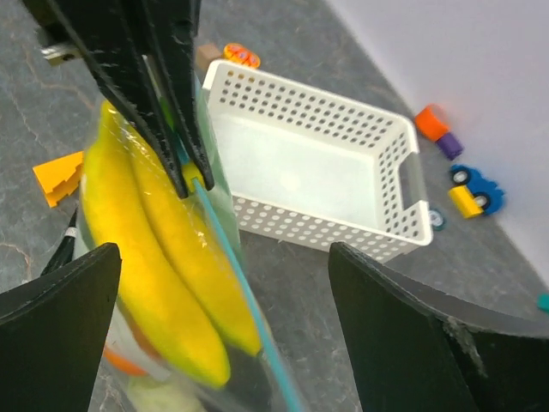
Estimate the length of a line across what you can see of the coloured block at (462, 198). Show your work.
True size ≈ 5.2 cm
Opposite edges: (454, 187), (474, 216)
Size in the image = √((474 - 454)² + (216 - 187)²) = 35 px
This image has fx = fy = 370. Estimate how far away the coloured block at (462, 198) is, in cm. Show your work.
Depth = focal length · true size / size in the image = 370 · 5.2 / 35 = 55.0 cm
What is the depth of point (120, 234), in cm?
21.6
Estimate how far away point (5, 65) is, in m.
0.51
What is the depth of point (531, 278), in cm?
53.6
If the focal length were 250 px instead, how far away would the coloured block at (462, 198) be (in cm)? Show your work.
Depth = focal length · true size / size in the image = 250 · 5.2 / 35 = 37.1 cm
